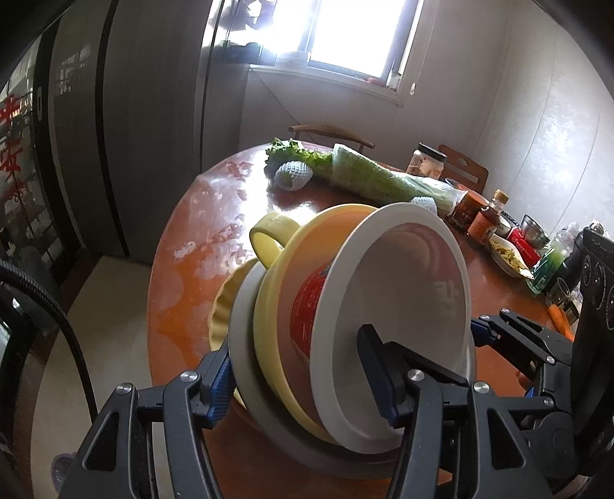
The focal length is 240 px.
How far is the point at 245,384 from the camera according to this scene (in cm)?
8.3

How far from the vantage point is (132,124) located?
0.583 metres

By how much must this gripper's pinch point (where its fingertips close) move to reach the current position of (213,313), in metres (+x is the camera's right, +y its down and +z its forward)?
(-0.063, -0.003, 0.023)

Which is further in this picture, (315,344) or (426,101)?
(426,101)

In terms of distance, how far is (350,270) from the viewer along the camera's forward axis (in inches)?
3.09

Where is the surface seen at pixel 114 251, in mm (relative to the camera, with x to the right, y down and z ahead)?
(-1100, -98, 1036)

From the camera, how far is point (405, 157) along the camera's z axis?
131.1 centimetres

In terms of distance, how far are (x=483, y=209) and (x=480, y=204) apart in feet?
0.081

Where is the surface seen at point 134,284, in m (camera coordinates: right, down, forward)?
(-0.901, 0.087, 1.005)

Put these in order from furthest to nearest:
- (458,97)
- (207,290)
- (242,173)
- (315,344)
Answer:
(458,97), (242,173), (207,290), (315,344)

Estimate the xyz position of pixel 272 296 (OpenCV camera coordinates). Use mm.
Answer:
(-12, 11, 89)

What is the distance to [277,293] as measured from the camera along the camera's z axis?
0.294ft

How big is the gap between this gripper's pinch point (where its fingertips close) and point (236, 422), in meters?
0.099

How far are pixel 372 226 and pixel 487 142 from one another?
1.725 metres

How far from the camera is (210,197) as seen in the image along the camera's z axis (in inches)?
13.70

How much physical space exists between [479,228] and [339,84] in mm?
1143

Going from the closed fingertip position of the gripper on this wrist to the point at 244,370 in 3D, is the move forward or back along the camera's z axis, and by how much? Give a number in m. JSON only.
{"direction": "back", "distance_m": 0.045}

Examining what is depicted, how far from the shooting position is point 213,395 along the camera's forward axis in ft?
0.227

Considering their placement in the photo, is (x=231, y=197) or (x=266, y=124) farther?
(x=266, y=124)

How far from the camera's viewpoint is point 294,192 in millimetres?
415

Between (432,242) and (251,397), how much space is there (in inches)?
4.39

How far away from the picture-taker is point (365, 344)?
0.103 metres

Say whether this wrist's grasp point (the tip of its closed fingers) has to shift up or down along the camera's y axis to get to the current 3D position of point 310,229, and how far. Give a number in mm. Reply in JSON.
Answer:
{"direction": "up", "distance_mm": 52}

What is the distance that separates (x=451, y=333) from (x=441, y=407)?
0.245ft

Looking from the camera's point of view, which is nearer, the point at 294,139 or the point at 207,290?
the point at 207,290

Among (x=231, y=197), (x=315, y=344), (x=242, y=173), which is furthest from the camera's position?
(x=242, y=173)

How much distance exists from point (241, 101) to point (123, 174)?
73.7 cm
